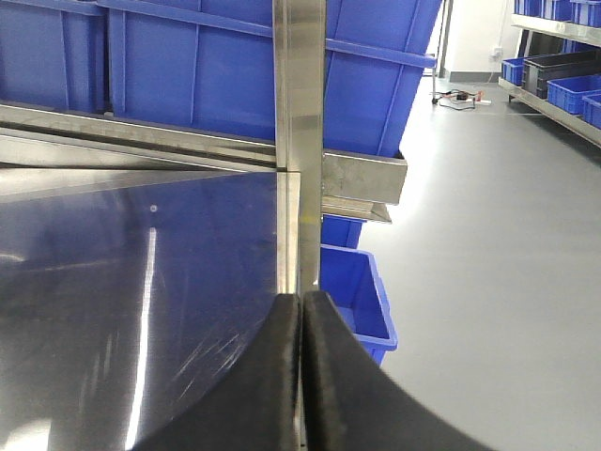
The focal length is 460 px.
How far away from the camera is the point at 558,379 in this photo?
133.6cm

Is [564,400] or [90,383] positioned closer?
[90,383]

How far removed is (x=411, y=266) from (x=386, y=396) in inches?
72.78

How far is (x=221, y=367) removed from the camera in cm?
30.2

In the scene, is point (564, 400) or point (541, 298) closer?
point (564, 400)

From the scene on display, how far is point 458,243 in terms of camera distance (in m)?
2.030

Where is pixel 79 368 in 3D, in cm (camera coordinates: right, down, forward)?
(-14.2, 10.2, 30.2)

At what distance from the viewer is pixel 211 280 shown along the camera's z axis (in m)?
0.398

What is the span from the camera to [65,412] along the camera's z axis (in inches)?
10.51

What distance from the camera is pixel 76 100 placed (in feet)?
2.315

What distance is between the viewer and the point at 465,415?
1216 millimetres

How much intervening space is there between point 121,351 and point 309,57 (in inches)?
16.21

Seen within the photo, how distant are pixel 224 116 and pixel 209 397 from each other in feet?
2.210

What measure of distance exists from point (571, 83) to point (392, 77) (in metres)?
3.481

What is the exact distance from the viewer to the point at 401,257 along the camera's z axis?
1.917 metres

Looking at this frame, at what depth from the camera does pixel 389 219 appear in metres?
0.777

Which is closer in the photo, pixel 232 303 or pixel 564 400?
pixel 232 303

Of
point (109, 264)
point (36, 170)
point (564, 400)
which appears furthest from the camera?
point (564, 400)

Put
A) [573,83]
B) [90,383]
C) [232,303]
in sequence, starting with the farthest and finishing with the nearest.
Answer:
[573,83] → [232,303] → [90,383]

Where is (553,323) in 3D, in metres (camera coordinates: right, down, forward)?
(0.842, 0.378, 1.558)

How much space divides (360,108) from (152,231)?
0.379 meters

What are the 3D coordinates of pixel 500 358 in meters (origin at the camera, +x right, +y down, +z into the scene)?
(0.603, 0.445, 1.405)

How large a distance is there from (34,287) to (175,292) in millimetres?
117
